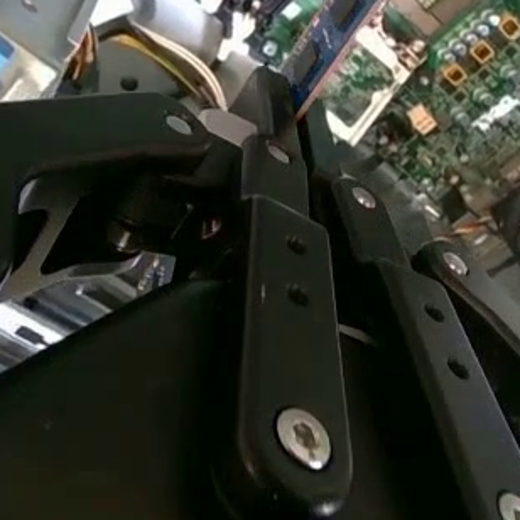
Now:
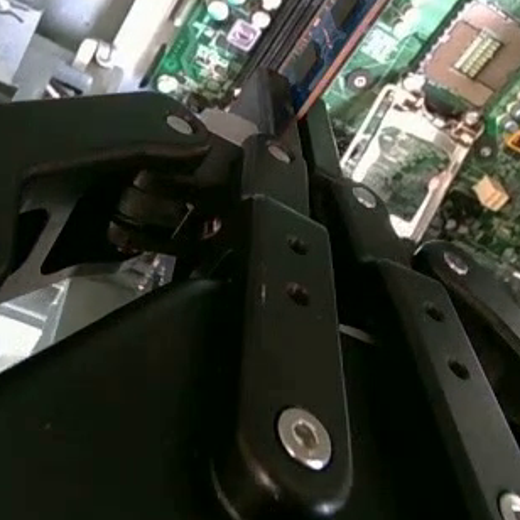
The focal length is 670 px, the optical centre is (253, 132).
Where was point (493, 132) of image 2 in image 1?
[434, 64]
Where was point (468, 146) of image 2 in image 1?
[410, 70]
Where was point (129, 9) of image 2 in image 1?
out of view
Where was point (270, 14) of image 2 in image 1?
out of view
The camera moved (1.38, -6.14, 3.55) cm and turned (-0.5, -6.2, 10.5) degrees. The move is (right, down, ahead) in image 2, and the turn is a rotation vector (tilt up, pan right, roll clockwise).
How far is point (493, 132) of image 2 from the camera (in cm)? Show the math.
In image 1: (434, 64)
Lens distortion: small
With the camera's turn undone = (434, 64) rotated by (0.5, 6.2, -10.5) degrees = (497, 16)
Shift in y = 16 - 132 = -116 px
Pixels from centre = 16 - 132 = -116 px
Depth = (focal length × move down - pixels from centre × move ahead) / shift = (670 × (-6.14) - (-116) × 3.55) / (-116) = (-4113.8 - (-411.8)) / (-116) = -3702 / (-116) = 31.9 cm
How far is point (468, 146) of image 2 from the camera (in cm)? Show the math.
In image 1: (410, 70)
Lens distortion: small
With the camera's turn undone = (410, 70) rotated by (0.5, 6.2, -10.5) degrees = (473, 27)
Shift in y = 27 - 146 = -119 px
Pixels from centre = 27 - 132 = -105 px
Depth = (focal length × move down - pixels from centre × move ahead) / shift = (670 × (-6.14) - (-105) × 3.55) / (-119) = (-4113.8 - (-372.75)) / (-119) = -3741.05 / (-119) = 31.4 cm
